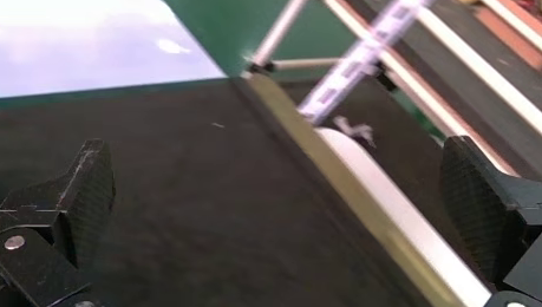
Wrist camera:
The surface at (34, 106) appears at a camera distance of 14 inches.
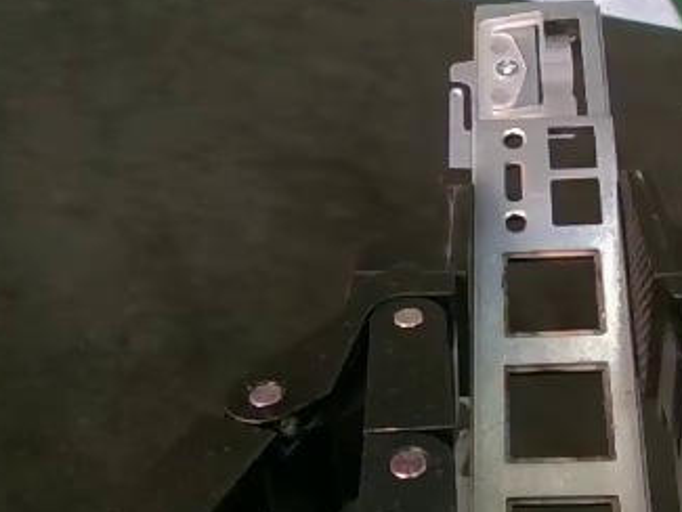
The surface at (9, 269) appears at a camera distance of 9 inches.
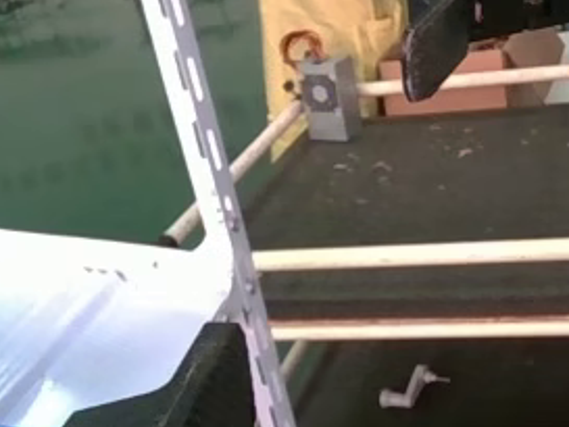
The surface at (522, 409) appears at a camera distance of 56 inches.
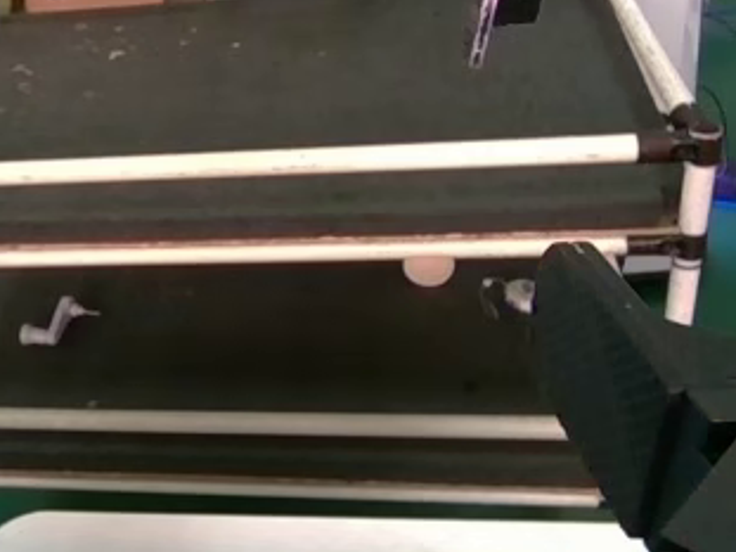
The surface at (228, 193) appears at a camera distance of 44 inches.
